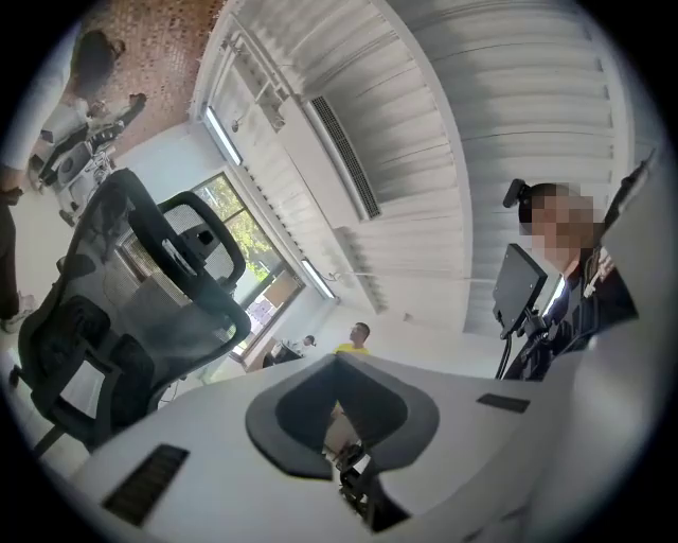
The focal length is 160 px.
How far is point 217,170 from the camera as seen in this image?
11.018ft

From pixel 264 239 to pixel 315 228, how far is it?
2063 mm

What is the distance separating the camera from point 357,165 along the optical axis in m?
1.998

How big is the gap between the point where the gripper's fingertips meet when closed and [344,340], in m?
5.220

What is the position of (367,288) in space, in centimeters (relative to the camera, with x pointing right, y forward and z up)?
(73.7, 450.8, -56.2)

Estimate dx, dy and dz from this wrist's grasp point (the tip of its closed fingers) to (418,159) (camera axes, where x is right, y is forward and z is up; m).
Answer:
(1.025, 1.653, 1.515)

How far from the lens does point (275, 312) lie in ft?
17.596

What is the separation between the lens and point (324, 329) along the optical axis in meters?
5.508

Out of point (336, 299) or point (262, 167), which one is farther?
point (336, 299)

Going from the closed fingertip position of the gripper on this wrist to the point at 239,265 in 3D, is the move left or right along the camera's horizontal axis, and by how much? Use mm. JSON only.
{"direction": "left", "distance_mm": 375}

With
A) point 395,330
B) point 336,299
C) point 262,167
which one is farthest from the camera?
point 336,299

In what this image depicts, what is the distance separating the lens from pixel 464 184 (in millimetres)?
1484

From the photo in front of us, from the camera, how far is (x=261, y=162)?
3272 millimetres

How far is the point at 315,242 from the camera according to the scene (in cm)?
449.9

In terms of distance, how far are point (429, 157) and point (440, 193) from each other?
525 mm

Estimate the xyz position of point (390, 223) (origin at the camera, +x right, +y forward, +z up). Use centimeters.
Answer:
(88.8, 277.0, 83.5)

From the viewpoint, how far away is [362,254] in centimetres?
378.3

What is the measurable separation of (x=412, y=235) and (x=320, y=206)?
174.3 centimetres

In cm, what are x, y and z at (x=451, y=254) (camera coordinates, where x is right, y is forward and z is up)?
(193.7, 247.9, 26.9)

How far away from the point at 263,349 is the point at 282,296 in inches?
75.72

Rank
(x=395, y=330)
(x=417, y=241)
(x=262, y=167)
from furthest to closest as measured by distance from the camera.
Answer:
(x=395, y=330)
(x=262, y=167)
(x=417, y=241)

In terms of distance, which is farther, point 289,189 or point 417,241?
point 289,189

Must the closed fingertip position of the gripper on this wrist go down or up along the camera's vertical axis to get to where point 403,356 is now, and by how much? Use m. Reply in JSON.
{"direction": "down", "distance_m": 2.251}

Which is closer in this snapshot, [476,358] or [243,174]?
[476,358]

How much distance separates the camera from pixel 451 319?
141.68 inches

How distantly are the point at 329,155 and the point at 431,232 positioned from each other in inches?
79.25

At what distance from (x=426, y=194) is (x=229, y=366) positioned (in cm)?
630.5
